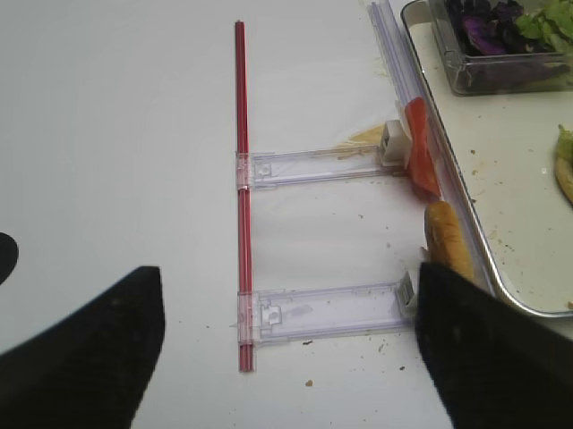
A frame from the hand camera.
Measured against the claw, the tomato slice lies right.
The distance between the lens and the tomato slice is 36 cm.
